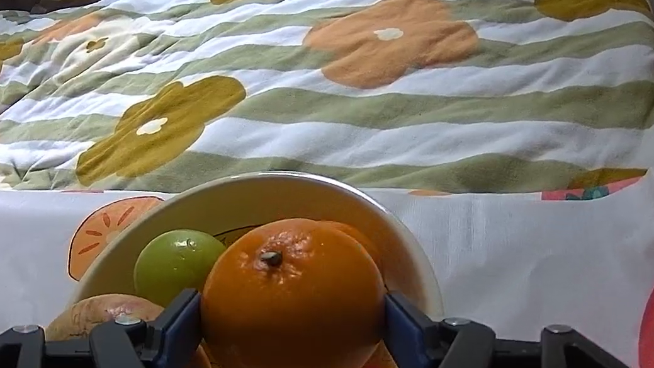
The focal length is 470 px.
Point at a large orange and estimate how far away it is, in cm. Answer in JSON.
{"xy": [291, 305], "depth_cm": 11.8}
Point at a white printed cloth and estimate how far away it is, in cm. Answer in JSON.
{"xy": [533, 254], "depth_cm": 22.5}
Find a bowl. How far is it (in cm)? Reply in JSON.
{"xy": [413, 254], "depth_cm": 20.9}
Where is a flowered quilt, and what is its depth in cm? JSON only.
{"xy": [344, 65], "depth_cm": 70.7}
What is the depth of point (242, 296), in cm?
12.1
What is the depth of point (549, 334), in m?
0.08
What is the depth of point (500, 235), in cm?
24.0
